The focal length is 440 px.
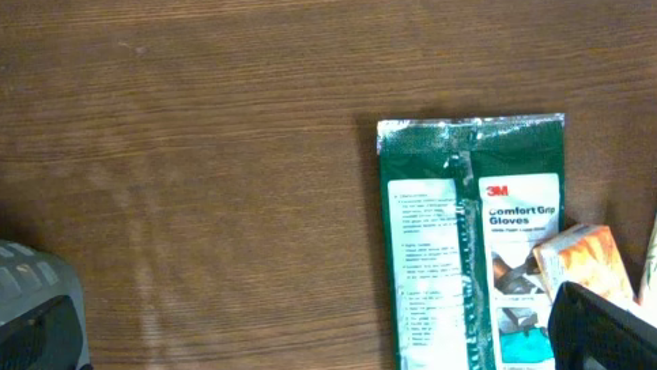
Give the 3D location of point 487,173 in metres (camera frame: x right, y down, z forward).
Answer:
(0.118, -0.009, 0.337)

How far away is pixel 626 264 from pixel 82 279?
418 millimetres

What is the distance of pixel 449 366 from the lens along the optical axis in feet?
1.084

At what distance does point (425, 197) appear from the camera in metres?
0.333

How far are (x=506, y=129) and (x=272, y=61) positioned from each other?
0.616 ft

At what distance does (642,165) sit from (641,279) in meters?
0.088

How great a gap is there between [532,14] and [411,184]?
172 mm

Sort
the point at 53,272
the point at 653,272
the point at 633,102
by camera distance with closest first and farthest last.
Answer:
1. the point at 53,272
2. the point at 653,272
3. the point at 633,102

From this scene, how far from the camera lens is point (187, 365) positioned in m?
0.335

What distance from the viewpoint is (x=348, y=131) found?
346 millimetres

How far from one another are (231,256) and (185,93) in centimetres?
13.3

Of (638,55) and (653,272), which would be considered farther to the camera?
(638,55)

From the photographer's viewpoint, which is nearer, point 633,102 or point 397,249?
point 397,249

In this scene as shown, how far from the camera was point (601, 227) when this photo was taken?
12.79 inches

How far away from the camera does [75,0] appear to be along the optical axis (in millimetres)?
341

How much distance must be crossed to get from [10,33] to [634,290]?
532 millimetres

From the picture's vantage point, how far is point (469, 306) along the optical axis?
331 millimetres

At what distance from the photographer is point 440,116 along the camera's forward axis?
349 millimetres

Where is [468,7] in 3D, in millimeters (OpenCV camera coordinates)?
(112, -143, 353)

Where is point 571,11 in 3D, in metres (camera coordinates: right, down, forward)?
(0.195, -0.140, 0.356)

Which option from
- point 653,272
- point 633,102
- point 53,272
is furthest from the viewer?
point 633,102

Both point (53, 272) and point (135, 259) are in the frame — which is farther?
point (135, 259)

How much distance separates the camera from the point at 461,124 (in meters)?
0.340
